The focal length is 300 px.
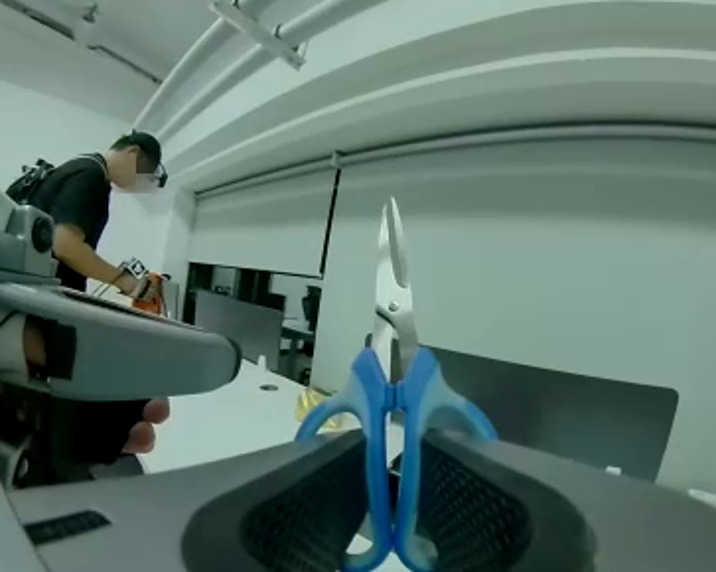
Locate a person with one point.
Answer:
[91, 233]

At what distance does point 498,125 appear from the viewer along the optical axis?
94.0cm

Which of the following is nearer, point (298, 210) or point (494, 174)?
point (494, 174)

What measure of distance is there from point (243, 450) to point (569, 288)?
0.990 m

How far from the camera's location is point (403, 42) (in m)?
0.905

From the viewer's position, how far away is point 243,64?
1133 millimetres

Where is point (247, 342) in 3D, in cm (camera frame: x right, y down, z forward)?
(-49.0, 24.5, 128.6)

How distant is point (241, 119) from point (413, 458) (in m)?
1.955

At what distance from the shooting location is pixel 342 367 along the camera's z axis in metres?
1.321

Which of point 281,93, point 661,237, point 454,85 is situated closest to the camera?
point 661,237

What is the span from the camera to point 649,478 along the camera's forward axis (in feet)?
1.292

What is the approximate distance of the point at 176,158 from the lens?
2.276 metres

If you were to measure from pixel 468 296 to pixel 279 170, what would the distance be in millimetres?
1361

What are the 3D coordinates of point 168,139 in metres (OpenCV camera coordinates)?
(-1.432, -1.078, 1.945)

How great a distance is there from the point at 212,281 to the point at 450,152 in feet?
7.746

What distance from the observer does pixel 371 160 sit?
1.340 metres

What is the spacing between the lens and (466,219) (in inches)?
40.29

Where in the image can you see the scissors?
[391, 430]

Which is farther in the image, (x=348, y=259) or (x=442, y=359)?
(x=348, y=259)
